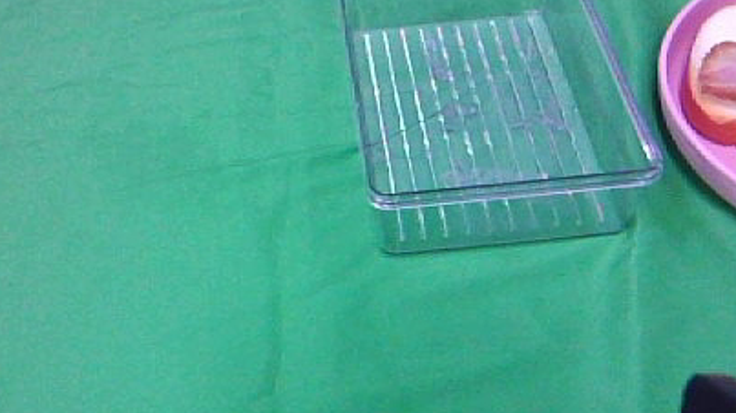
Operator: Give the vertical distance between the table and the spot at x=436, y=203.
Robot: 4.6 centimetres
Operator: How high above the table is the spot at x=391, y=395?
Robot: 0.0 centimetres
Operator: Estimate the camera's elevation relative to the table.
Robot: 36.0 centimetres
